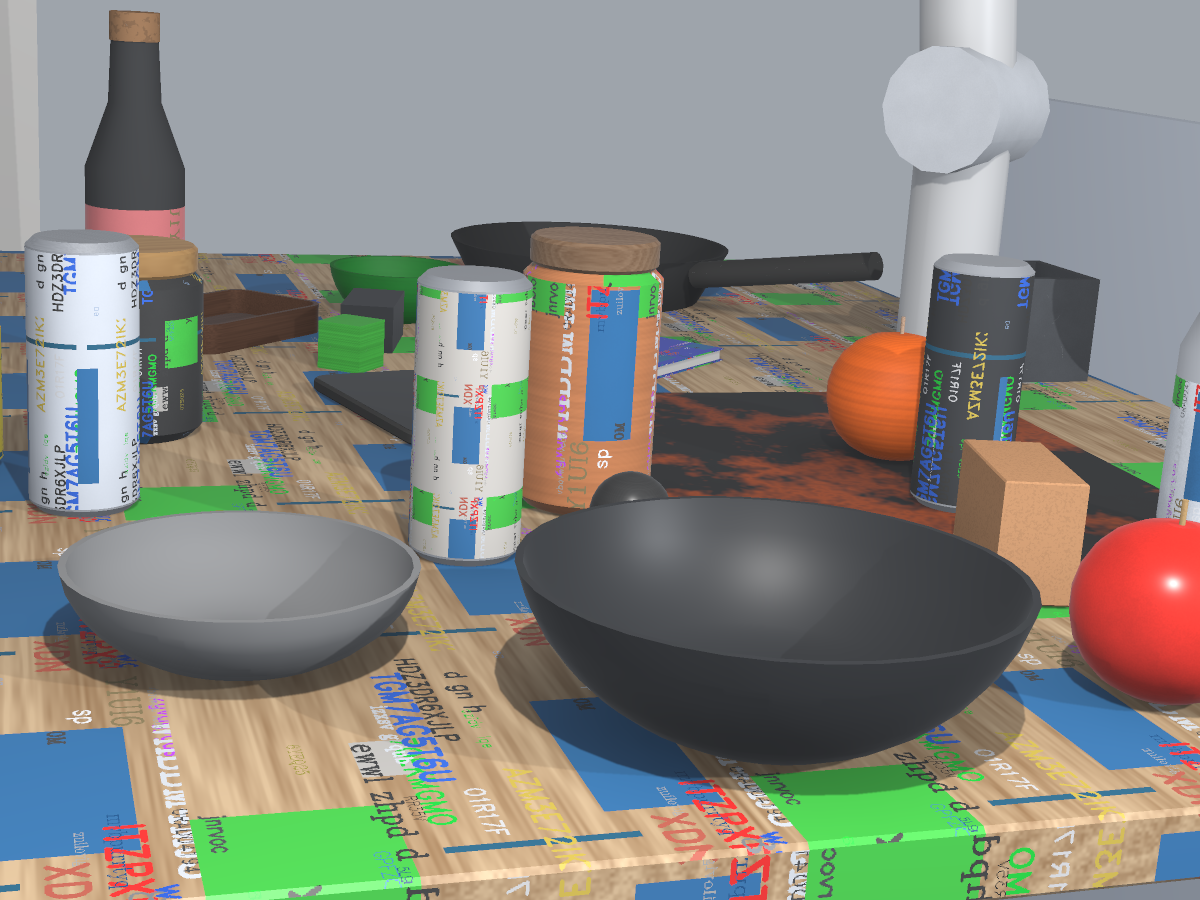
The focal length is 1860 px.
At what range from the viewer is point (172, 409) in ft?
3.409

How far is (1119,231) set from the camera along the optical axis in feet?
5.546

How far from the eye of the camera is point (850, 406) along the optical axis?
1.073m

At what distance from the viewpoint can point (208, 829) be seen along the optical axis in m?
0.592

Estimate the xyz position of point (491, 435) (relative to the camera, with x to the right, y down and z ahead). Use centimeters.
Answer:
(-4.9, -0.7, 84.8)

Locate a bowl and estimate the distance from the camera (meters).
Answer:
(774, 609), 0.771 meters

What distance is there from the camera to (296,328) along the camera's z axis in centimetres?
135.2

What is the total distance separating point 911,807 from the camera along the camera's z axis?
639 mm

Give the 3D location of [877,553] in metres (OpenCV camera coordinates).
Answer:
(0.115, 0.043, 0.769)

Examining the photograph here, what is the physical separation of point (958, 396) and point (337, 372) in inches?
17.92

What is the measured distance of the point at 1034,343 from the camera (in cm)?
134.8

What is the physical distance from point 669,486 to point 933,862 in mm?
416

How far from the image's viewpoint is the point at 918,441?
100.5 centimetres

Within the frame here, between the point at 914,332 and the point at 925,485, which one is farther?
the point at 914,332

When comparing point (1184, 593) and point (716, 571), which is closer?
point (1184, 593)

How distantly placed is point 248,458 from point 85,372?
0.518 feet

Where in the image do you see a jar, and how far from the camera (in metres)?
(590, 361), 0.924 metres

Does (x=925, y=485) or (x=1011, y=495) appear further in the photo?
(x=925, y=485)

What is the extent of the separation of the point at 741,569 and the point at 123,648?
0.832 feet
